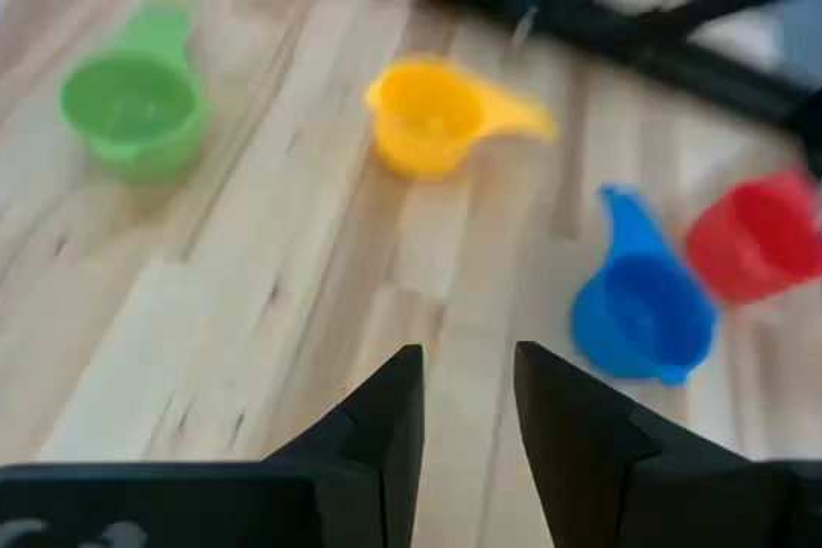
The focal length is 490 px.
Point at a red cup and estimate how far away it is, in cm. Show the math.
Pixel: (739, 264)
Edge pixels: (737, 186), (776, 290)
Span in pixels = √((776 − 737)² + (290 − 186)²) = 111 px
Actual span ≈ 8.0 cm
Depth = focal length × actual span ÷ span in pixels = 490 × 8.0 ÷ 111 = 35.3 cm
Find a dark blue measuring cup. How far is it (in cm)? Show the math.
Pixel: (643, 312)
Edge pixels: (594, 276), (709, 303)
Span in pixels = √((709 − 594)² + (303 − 276)²) = 118 px
Actual span ≈ 7.5 cm
Depth = focal length × actual span ÷ span in pixels = 490 × 7.5 ÷ 118 = 31.1 cm
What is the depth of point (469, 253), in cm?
33.7
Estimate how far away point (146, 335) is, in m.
0.262
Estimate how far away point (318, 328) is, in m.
0.288
